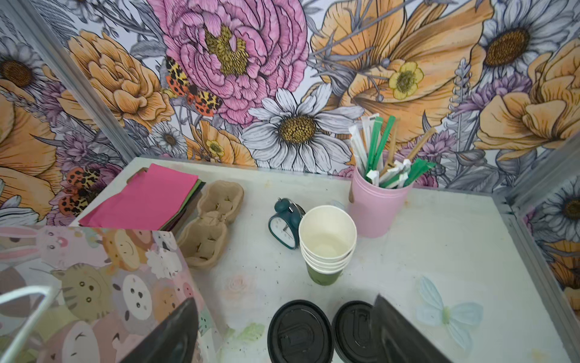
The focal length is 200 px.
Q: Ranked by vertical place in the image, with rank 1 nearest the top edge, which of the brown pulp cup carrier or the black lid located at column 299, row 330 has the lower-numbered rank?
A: the brown pulp cup carrier
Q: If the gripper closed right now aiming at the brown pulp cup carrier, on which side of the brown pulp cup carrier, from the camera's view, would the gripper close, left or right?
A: right
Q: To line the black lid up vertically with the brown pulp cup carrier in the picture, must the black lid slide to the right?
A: no
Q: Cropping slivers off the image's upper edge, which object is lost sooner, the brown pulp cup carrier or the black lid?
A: the brown pulp cup carrier
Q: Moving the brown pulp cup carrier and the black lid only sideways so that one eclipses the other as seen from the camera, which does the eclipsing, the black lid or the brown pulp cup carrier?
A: the black lid
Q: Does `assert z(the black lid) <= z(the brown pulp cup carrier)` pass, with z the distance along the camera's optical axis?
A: yes
